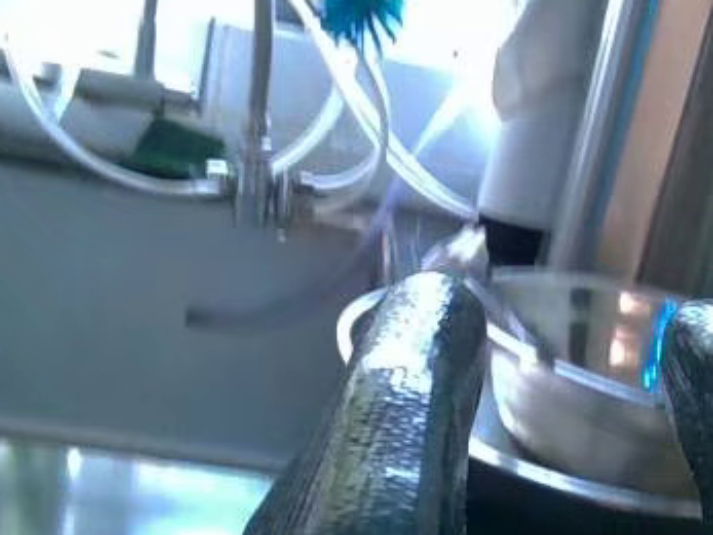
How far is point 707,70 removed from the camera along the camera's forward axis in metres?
0.439

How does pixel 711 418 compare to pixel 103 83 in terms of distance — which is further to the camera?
pixel 103 83

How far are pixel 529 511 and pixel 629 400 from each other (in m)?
0.047

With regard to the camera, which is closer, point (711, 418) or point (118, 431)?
point (711, 418)

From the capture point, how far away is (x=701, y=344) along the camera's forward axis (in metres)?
0.084

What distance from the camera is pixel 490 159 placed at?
591mm

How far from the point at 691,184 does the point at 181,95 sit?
394mm

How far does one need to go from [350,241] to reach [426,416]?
0.596m

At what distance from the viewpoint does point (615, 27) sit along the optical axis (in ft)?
1.508

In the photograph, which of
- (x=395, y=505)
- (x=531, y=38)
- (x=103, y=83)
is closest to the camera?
(x=395, y=505)

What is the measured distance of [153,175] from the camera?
66.2cm

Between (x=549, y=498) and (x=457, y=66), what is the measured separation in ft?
1.639

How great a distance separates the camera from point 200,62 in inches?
26.45

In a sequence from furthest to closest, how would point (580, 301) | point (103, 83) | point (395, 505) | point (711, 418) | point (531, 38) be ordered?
point (103, 83) > point (531, 38) > point (580, 301) > point (711, 418) > point (395, 505)

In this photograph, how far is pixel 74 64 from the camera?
2.086 feet

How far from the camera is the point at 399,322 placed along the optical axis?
82 millimetres

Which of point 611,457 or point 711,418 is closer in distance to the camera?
point 711,418

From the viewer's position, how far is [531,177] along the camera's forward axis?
57.2 cm

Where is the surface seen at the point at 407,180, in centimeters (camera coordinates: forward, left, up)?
(63.3, -4.1, 6.8)

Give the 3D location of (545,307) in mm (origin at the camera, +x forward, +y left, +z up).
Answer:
(351, -83, -17)

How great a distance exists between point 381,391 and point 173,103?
627 mm

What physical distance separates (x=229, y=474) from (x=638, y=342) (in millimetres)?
187

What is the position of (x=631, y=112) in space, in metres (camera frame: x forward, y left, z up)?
(0.453, -0.157, 0.089)
